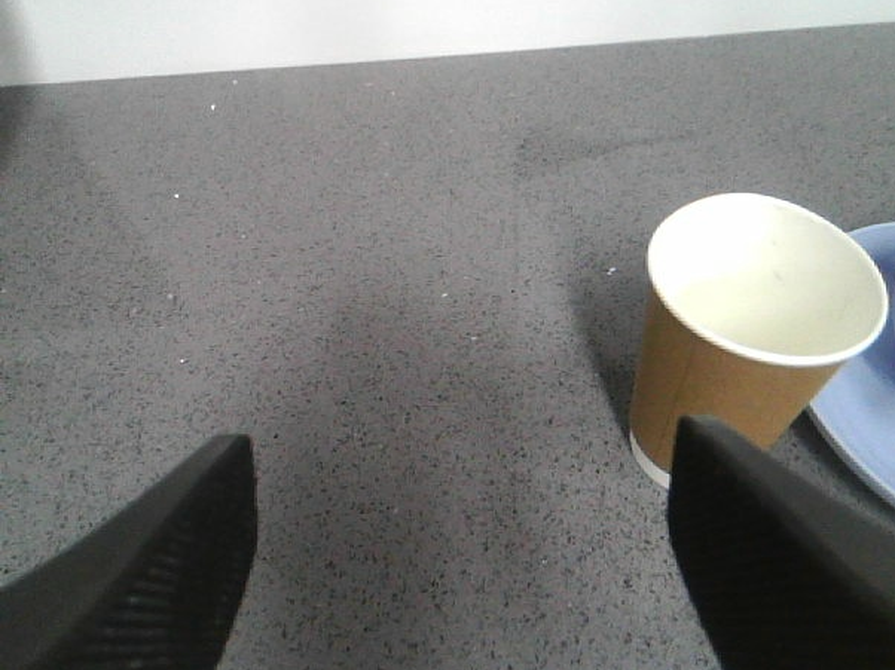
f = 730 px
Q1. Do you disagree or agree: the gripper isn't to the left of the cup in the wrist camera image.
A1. disagree

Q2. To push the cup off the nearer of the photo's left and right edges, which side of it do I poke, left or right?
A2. left

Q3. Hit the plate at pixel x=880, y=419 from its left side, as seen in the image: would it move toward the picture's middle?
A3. no

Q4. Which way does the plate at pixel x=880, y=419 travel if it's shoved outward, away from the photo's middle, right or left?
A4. right

